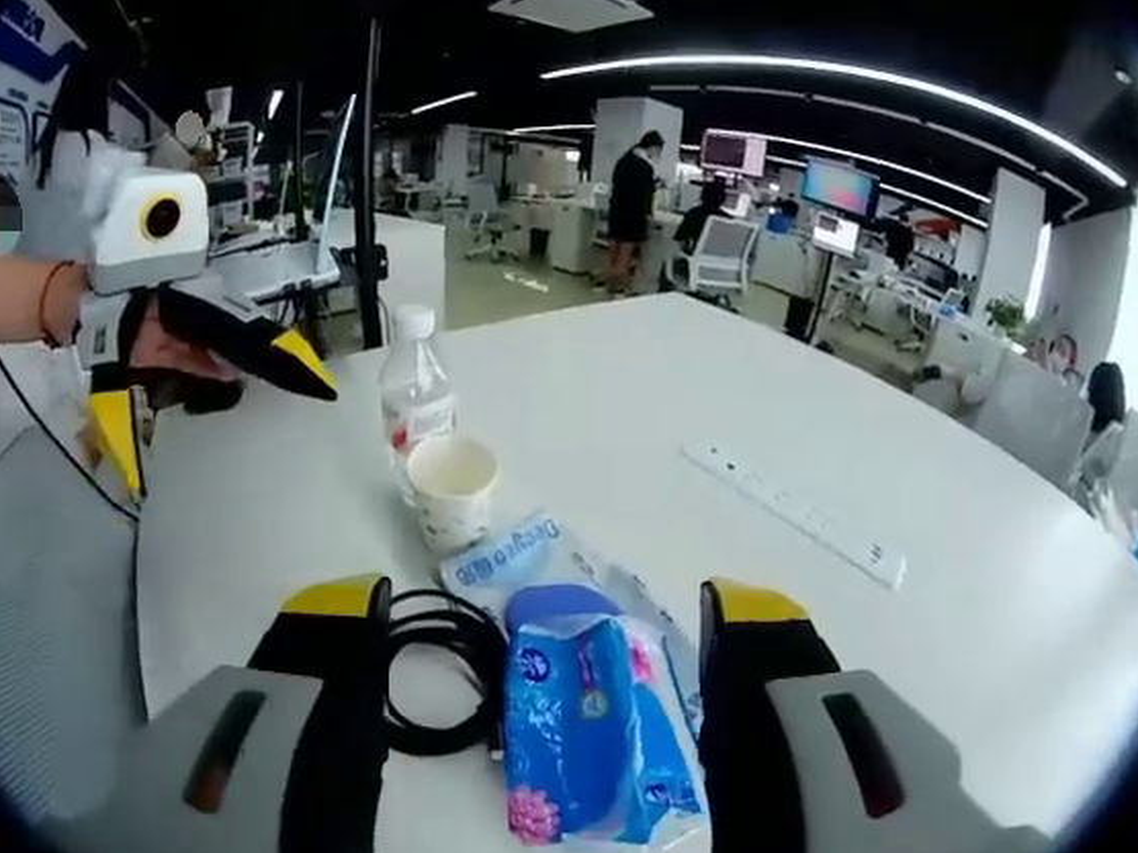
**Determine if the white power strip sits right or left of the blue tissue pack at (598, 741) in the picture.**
right

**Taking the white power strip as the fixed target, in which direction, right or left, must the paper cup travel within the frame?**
right

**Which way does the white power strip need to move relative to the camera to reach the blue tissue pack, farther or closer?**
closer

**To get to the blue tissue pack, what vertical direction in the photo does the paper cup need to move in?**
down

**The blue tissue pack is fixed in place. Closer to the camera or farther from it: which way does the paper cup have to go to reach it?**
closer

